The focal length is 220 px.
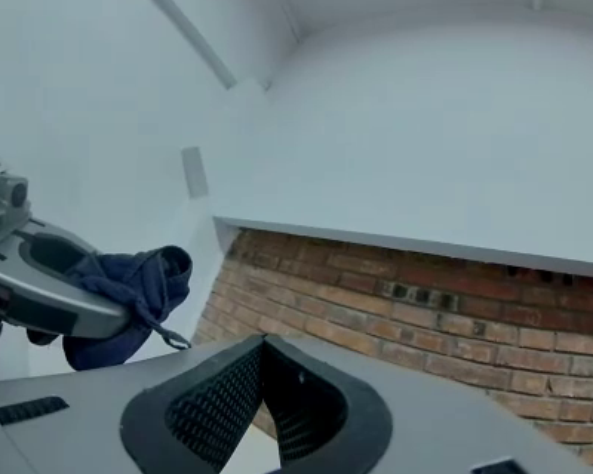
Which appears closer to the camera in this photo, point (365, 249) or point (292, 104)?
point (365, 249)

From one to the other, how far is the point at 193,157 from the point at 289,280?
60.3 cm

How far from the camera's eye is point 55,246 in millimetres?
118

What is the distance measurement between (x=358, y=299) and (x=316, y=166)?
0.428m

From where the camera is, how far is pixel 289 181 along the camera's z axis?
72.9cm

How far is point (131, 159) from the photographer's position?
655mm

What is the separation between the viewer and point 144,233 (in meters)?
0.713

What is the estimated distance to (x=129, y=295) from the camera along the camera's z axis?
117mm

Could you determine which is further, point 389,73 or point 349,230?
point 389,73

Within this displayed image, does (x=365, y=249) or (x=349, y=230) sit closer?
(x=349, y=230)

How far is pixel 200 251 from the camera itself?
0.860m

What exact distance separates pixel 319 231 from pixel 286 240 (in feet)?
0.674

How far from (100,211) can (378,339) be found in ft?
3.114

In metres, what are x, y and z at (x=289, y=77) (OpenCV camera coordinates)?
(-0.011, -0.905, 1.121)

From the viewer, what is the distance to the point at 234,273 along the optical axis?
0.861 metres

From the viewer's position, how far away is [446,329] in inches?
20.20

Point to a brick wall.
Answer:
(489, 326)

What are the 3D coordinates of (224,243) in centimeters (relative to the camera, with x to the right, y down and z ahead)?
(-30.5, 3.0, 92.5)
